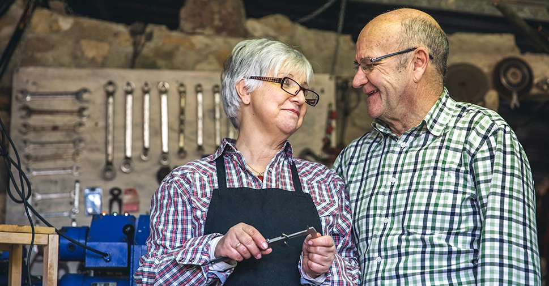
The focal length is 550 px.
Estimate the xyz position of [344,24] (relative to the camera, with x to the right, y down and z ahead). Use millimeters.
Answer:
(622, -1062, 4898)

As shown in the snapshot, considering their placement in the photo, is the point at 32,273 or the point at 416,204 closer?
the point at 416,204

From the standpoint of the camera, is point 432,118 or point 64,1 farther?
point 64,1

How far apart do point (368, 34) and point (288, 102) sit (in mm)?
416

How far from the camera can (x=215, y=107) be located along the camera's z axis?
14.1 ft

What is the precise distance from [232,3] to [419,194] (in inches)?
126

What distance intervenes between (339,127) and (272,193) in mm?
2969

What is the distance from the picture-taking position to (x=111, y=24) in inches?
175

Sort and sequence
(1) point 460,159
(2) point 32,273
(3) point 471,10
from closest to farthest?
(1) point 460,159 → (2) point 32,273 → (3) point 471,10

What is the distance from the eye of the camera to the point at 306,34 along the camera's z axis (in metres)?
4.84

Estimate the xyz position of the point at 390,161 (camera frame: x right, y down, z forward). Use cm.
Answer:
(43, 7, 204)

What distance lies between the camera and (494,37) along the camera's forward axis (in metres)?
5.03

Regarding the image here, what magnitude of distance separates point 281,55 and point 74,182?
2.63 meters

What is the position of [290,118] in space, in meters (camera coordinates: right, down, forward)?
(0.06, -0.09, 2.01)

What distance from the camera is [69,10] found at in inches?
175

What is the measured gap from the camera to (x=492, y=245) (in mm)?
1653

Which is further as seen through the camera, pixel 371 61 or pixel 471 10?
pixel 471 10

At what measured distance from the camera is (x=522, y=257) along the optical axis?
1640 mm

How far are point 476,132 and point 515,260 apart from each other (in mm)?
448

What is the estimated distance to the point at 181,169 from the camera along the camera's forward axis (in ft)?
6.31

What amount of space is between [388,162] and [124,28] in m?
3.09

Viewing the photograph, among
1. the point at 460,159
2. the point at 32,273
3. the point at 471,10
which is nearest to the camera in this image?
the point at 460,159

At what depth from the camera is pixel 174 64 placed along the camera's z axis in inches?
176
